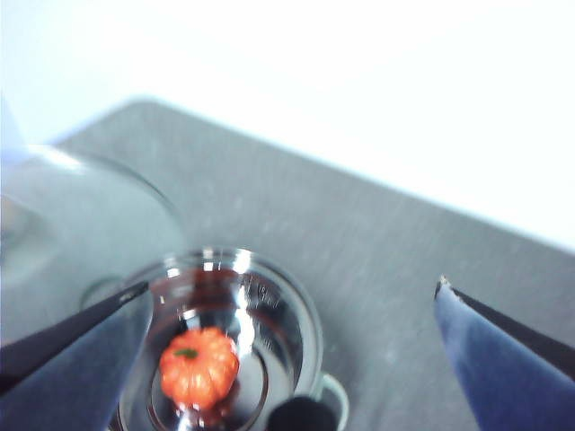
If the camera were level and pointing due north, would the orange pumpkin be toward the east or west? west
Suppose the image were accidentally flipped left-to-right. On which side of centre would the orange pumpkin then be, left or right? right
